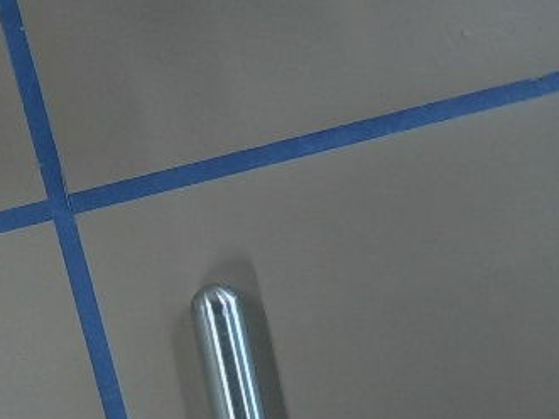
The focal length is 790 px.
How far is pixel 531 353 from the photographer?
389 millimetres

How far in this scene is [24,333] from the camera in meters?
0.353

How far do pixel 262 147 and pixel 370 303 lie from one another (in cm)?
9.0

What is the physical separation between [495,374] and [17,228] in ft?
0.781

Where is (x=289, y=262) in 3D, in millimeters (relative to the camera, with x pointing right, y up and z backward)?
(5, -25, -373)

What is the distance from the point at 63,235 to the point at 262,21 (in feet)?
0.447

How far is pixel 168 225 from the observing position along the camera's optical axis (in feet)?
1.198

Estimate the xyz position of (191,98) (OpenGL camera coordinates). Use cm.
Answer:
(-4.1, 5.1, -36.8)

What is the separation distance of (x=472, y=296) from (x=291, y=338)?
0.293 feet

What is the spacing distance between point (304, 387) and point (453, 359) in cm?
7.3

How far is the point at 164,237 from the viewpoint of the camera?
365 mm

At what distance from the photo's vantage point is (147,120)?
365 mm

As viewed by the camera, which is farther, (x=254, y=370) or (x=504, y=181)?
(x=504, y=181)

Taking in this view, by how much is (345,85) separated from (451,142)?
5.8 centimetres

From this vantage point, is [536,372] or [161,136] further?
[536,372]

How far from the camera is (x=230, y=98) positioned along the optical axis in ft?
1.217

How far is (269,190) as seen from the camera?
373mm

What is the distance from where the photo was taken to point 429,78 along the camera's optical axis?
0.385m

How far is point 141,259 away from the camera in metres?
0.363

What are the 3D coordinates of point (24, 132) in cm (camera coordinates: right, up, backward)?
(-11.7, 3.6, -35.6)

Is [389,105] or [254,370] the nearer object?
[254,370]
